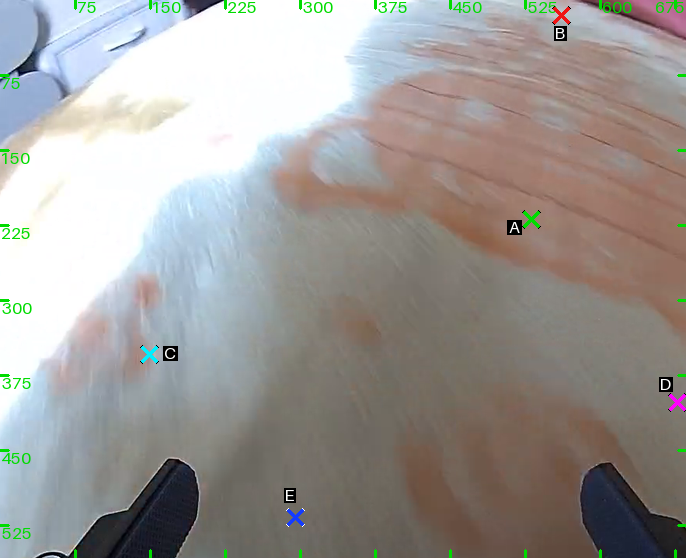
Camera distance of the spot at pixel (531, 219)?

approx. 7.3in

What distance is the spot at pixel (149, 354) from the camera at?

approx. 6.0in

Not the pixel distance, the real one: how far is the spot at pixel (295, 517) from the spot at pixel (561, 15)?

approx. 20.3in

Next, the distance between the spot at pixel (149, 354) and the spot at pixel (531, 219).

approx. 6.1in

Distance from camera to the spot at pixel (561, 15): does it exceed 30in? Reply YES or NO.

NO

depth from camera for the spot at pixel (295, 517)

approx. 4.4in

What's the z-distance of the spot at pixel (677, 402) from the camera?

approx. 4.9in

